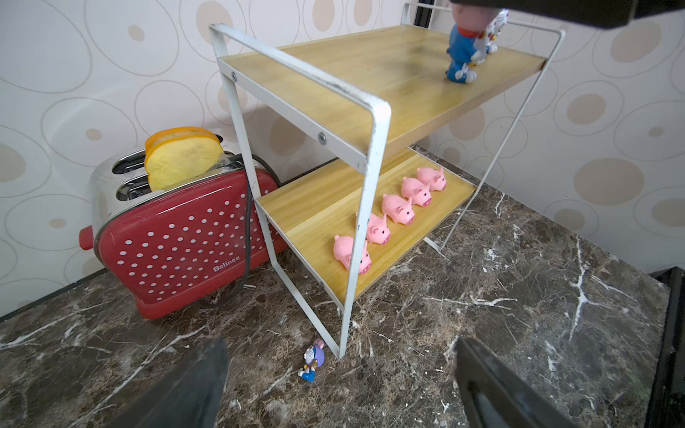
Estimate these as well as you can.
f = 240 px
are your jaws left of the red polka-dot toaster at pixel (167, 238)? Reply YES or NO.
NO

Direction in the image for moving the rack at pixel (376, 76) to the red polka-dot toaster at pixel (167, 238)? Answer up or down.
down

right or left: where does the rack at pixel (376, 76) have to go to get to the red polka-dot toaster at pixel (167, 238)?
left

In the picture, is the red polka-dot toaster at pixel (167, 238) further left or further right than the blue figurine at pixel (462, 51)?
left

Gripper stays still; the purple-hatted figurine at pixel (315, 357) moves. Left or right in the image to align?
right

